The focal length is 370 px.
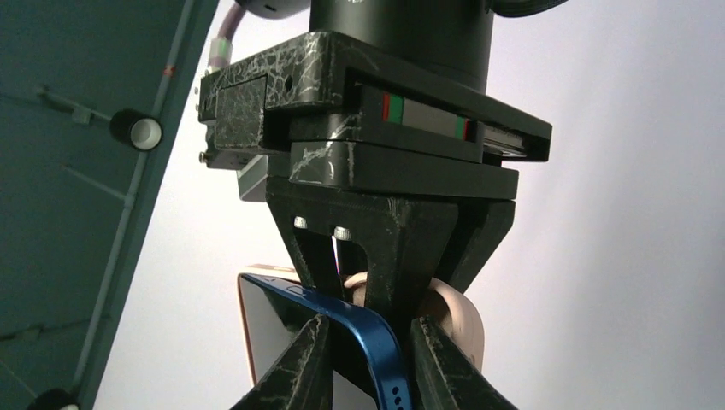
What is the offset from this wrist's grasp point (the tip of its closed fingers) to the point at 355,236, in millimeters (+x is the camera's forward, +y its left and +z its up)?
(-3, 4, 26)

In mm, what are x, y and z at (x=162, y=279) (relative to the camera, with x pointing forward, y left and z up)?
(640, 350, -132)

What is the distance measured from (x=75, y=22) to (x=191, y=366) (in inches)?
71.82

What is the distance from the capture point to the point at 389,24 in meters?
0.09

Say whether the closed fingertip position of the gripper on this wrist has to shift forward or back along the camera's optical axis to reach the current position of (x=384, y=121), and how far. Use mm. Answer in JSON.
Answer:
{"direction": "back", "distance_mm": 26}

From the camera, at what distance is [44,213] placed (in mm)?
1828

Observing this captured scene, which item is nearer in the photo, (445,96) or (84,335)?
(445,96)

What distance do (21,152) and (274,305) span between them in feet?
7.35

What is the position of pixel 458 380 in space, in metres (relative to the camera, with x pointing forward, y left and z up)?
(0.060, -0.015, -0.029)

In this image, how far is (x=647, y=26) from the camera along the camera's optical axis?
0.41 metres

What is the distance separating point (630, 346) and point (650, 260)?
0.10m

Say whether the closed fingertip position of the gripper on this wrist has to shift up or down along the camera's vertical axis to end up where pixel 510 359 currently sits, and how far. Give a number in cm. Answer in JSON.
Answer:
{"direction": "down", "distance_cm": 15.1}

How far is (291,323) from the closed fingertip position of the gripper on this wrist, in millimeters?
41

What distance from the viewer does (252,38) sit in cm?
58.9

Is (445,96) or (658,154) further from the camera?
(658,154)

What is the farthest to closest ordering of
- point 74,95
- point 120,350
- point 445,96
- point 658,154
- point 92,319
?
point 92,319
point 74,95
point 120,350
point 658,154
point 445,96

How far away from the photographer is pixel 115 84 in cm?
179.3

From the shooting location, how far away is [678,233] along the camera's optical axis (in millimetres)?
387

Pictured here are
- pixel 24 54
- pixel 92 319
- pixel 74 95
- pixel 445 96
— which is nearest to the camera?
pixel 445 96

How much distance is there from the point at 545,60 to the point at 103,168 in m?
2.08

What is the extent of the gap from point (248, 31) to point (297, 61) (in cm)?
61.0

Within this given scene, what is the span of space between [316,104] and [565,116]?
17.71 inches

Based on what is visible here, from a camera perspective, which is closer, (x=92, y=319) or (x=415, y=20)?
(x=415, y=20)

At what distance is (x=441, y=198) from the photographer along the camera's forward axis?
0.09 m

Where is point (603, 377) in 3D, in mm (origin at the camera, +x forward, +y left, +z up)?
(405, -265, -192)

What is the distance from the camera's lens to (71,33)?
5.466ft

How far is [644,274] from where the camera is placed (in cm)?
39.6
